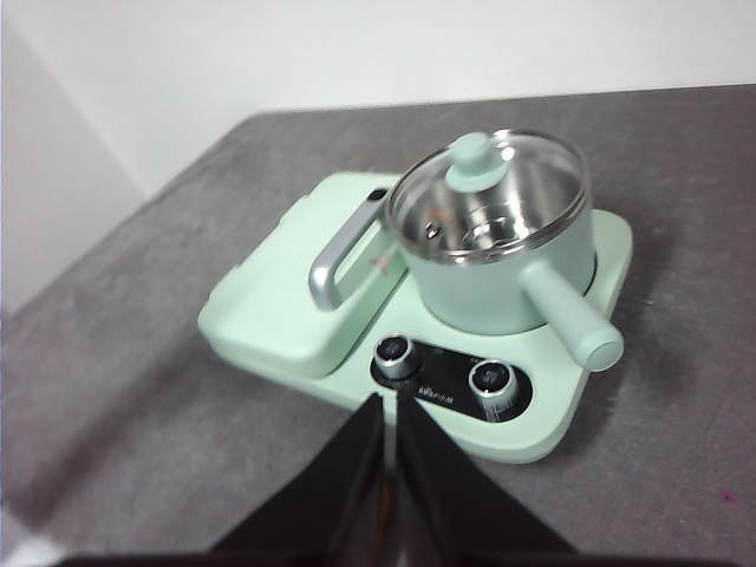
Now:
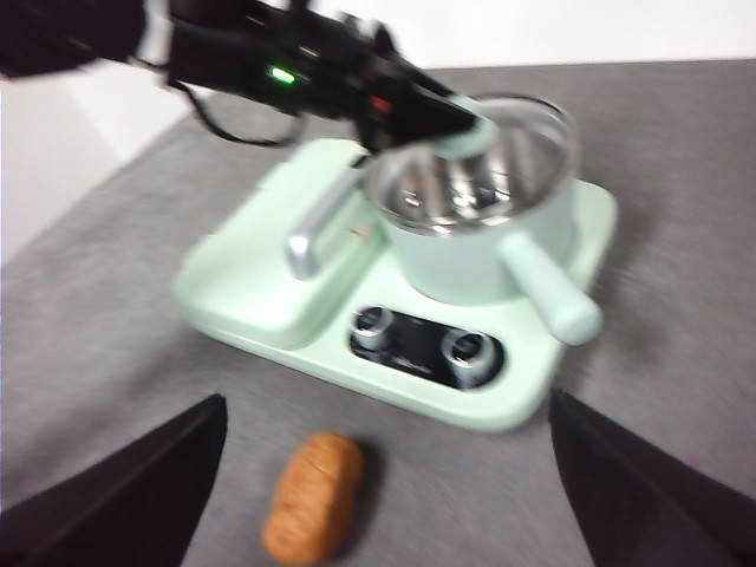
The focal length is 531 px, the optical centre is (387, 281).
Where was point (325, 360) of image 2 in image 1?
[349, 390]
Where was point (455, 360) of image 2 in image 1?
[478, 390]
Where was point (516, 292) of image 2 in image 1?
[538, 320]
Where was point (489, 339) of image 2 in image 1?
[511, 368]
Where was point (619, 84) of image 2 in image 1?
[633, 113]
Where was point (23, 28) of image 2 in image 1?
moved
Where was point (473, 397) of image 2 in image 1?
[496, 427]
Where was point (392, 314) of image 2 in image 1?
[414, 344]
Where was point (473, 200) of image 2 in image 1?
[488, 229]
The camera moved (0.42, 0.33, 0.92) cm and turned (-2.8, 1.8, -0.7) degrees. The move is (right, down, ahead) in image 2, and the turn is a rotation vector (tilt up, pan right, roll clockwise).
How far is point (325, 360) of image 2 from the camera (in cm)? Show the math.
Same point in image 1: (349, 390)
Lens distortion: small
Corrected for the turn = (349, 390) rotated by (2.8, -1.8, 0.7) degrees = (331, 363)
Shift in x = 331 − 325 = 6 px, too small to triangulate
Depth by eye ≈ 43.4 cm
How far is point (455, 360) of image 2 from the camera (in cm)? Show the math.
Same point in image 1: (478, 390)
Lens distortion: small
Corrected for the turn = (478, 390) rotated by (2.8, -1.8, 0.7) degrees = (459, 364)
Shift in x = 459 − 455 = 4 px, too small to triangulate
Depth by eye ≈ 37.7 cm
